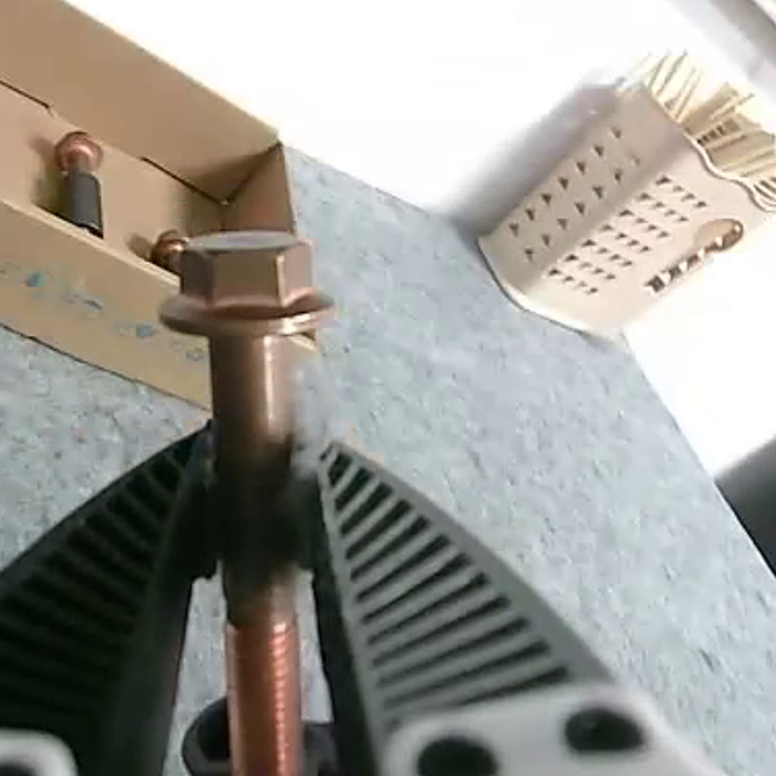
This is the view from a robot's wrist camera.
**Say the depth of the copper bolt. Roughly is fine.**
10 cm.

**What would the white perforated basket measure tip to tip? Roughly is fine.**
20 cm.

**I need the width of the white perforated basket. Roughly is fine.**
13 cm.

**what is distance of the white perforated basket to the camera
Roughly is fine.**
61 cm.

